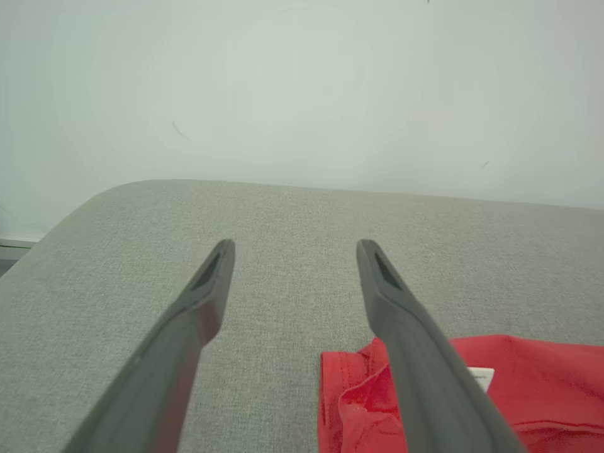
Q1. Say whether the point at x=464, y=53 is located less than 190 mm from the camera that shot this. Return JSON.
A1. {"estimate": false}

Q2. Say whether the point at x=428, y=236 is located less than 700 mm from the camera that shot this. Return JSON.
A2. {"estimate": true}

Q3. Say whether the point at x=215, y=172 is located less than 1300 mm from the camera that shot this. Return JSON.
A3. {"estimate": true}

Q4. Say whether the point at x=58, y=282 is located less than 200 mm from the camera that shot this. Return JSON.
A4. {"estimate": false}

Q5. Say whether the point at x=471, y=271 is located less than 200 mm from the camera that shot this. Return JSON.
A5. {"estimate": false}

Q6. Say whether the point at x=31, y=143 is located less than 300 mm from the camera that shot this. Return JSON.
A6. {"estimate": false}

